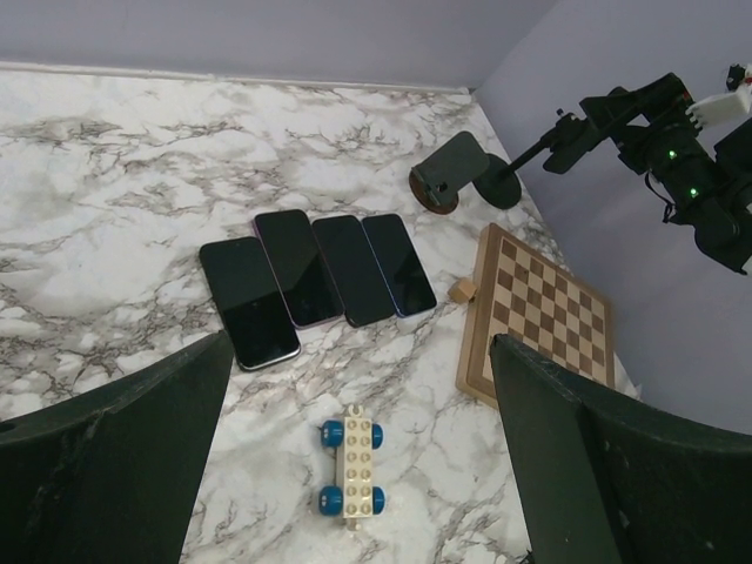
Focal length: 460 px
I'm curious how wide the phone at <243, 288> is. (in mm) 68 mm
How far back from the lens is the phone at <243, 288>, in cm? 49.6 cm
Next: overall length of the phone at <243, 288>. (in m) 0.144 m
